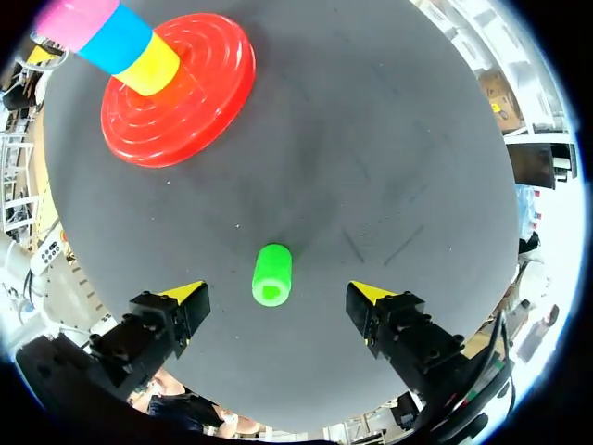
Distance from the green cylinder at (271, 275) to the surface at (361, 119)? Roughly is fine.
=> 14 cm
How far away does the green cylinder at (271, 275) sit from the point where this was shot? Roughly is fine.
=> 12 cm
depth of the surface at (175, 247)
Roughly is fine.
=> 16 cm
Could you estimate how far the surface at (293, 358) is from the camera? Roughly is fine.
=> 18 cm
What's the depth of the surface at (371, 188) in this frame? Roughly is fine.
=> 15 cm
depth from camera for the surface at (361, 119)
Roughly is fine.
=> 14 cm
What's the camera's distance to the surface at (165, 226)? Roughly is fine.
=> 16 cm
